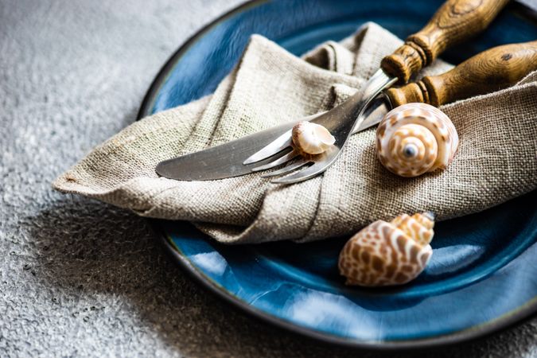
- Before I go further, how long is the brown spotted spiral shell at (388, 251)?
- 4.6 cm
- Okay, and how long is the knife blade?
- 12.1 cm
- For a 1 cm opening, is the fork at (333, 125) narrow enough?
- no
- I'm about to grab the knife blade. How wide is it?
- 1.8 cm
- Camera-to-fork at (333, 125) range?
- 43.6 cm
